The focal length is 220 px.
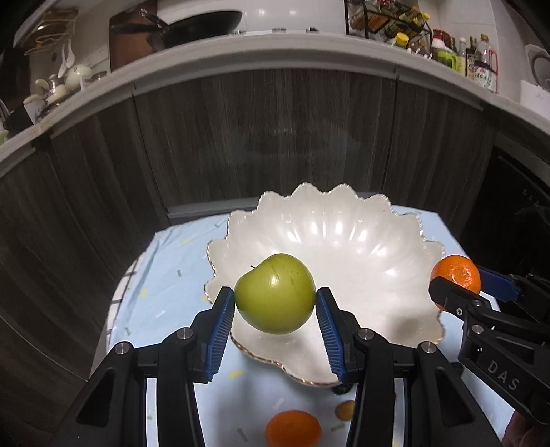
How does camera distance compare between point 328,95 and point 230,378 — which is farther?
point 328,95

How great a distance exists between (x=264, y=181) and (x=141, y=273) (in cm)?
34.3

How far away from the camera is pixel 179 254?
32.5 centimetres

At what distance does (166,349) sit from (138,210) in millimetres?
596

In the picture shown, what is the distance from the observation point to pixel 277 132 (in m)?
0.45

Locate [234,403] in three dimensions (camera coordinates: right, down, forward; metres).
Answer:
(-0.040, 0.173, 0.157)

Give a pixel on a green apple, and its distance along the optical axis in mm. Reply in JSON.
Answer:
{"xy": [276, 292], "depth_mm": 103}

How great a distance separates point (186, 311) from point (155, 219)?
1.343 ft

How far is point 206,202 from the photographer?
1.781 ft

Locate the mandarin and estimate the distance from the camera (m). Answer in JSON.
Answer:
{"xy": [456, 276], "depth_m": 0.110}

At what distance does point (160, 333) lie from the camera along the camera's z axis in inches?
8.41

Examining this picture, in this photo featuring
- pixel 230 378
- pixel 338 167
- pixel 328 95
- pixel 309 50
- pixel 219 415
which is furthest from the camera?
pixel 338 167

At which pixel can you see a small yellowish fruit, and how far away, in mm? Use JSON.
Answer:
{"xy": [345, 410], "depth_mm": 135}

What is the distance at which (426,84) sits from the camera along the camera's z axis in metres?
0.36

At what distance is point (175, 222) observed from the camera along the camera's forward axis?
0.56m

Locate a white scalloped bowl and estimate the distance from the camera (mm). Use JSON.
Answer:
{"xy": [349, 244], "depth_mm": 318}

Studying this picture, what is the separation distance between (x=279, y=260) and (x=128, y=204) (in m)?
0.59

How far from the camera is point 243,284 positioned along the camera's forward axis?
0.354 feet

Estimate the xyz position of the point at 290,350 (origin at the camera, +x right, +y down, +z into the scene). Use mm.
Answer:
(15, 126, 194)

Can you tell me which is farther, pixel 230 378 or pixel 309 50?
pixel 309 50

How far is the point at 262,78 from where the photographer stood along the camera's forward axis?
374 mm
